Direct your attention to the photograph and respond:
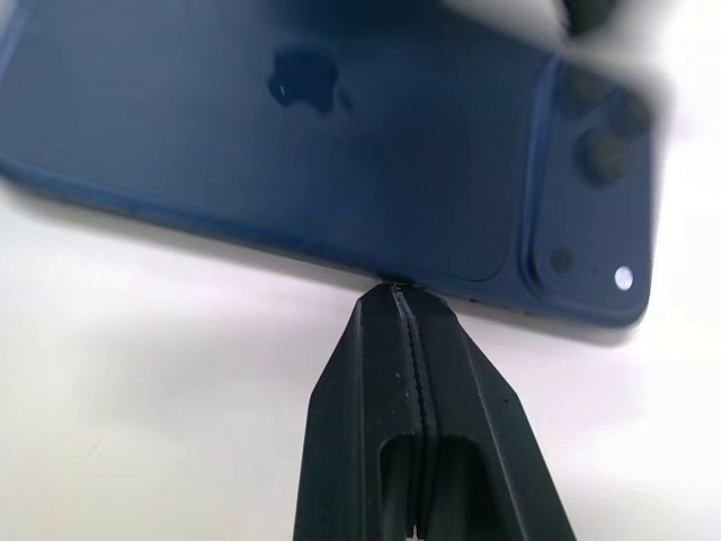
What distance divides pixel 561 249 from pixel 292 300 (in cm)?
6.7

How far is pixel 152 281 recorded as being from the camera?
85 mm

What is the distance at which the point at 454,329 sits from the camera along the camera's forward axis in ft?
0.238

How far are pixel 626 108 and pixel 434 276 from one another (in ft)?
0.286

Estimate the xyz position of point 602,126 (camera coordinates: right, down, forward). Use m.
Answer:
(0.069, -0.040, 0.124)

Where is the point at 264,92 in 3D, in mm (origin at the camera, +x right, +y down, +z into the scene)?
(-19, -37, 94)

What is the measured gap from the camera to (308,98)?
96 mm

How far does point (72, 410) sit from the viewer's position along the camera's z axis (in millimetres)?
85

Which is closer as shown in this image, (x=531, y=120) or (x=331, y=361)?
(x=331, y=361)

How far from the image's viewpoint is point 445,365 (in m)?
0.065

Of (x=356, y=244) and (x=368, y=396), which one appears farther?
(x=356, y=244)

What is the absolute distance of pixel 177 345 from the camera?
0.085m

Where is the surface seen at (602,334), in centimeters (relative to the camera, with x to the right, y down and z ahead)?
(6.4, 1.6, 11.3)

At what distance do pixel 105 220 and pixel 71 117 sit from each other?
2.0cm

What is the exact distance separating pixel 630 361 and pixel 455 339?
7.3cm

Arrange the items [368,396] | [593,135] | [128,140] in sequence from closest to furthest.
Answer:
[368,396], [128,140], [593,135]

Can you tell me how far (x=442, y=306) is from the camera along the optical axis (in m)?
0.081

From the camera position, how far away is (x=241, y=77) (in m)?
0.093

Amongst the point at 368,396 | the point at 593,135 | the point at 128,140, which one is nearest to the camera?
the point at 368,396

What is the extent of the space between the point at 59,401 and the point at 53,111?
55mm

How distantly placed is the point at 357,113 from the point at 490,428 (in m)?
0.071

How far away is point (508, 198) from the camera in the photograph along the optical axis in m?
0.105
